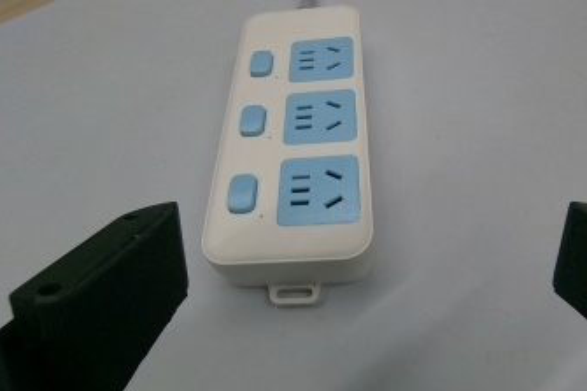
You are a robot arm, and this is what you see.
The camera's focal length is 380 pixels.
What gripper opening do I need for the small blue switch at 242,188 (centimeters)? 1.2 cm
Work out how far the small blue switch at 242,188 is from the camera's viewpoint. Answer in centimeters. 16.2 cm
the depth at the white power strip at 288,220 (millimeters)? 155 mm
